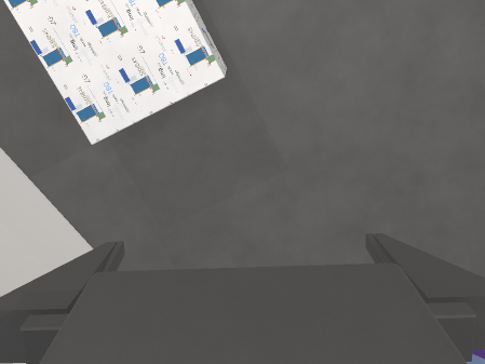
Getting the TCP in line with the box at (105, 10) takes 11.7 centimeters to the left and 9.9 centimeters up.
Seen from the wrist camera, the spot at (190, 212) is offset from the fingertips by 5.9 centimeters to the left.
In the left-right direction, the spot at (174, 241) is displaced from the claw by 8.0 centimeters to the left.
The approach-axis offset between the TCP and the box is 22.4 centimeters.
The gap between the jaw tips and the spot at (240, 123) is about 31.9 centimeters.
